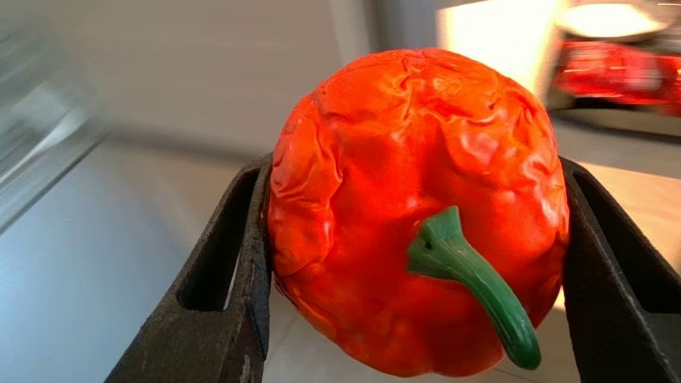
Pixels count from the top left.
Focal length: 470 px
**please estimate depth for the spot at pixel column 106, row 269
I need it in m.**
About 0.823 m.

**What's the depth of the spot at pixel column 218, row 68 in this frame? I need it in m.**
About 0.440 m.

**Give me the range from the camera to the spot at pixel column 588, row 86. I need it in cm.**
About 45.2 cm.

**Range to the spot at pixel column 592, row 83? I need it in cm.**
About 45.3 cm.

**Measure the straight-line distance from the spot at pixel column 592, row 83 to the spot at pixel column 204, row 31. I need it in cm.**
About 37.0 cm.

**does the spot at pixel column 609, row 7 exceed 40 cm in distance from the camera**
Yes.

